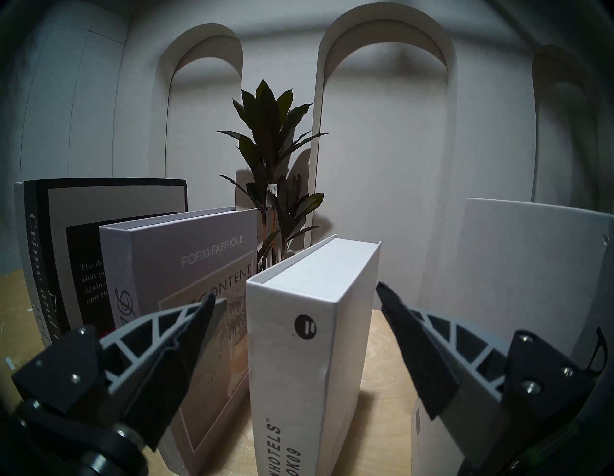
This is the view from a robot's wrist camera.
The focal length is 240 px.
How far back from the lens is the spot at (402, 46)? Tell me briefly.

Estimated at 1.28 meters.

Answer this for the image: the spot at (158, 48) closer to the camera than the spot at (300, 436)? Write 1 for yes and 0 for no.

0

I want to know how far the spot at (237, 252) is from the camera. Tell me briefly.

Approximately 0.23 meters.

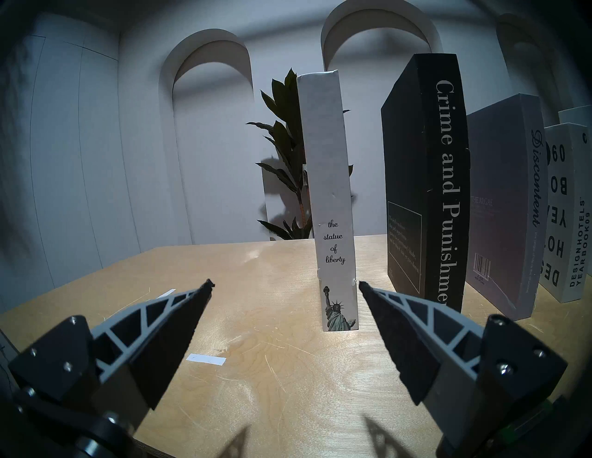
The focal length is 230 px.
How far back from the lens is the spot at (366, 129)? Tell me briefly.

Estimated at 1.55 meters.

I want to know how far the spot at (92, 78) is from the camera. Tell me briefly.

Approximately 1.35 meters.

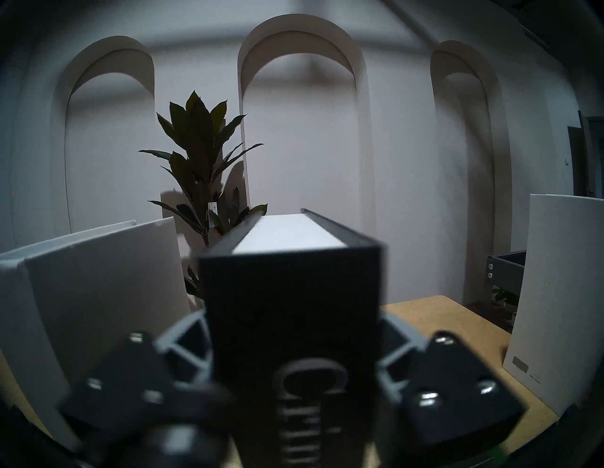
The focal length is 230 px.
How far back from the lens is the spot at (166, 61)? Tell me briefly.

Estimated at 1.15 meters.

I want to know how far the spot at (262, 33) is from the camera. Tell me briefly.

Approximately 1.31 meters.

